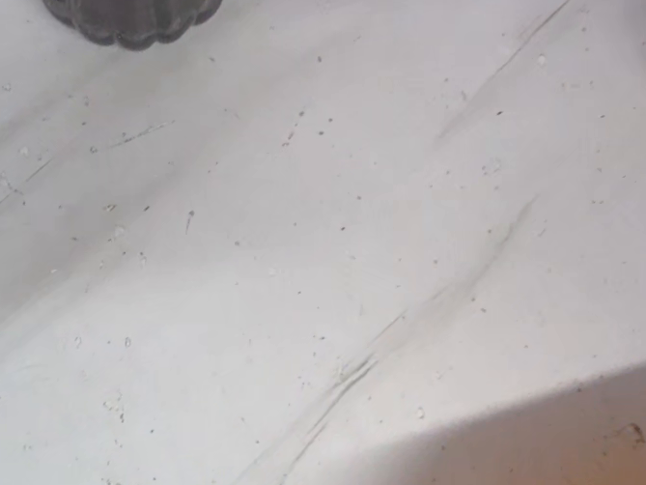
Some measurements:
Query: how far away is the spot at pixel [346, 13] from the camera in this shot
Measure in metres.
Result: roughly 0.321 m
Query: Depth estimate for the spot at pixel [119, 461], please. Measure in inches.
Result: roughly 10.1 in
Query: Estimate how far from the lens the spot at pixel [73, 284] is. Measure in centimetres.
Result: roughly 26.7 cm
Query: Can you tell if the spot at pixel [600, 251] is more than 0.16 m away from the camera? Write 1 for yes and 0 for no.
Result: 1
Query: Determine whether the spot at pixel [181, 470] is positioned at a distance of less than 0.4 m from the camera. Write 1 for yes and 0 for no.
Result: 1
